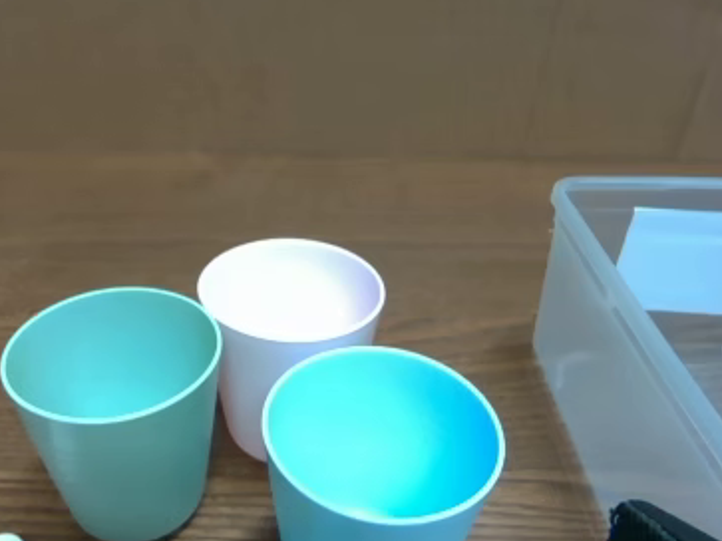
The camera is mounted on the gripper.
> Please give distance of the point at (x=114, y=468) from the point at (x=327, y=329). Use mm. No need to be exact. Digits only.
112
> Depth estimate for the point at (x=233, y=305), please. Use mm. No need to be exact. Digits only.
287
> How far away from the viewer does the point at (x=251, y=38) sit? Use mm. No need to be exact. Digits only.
534
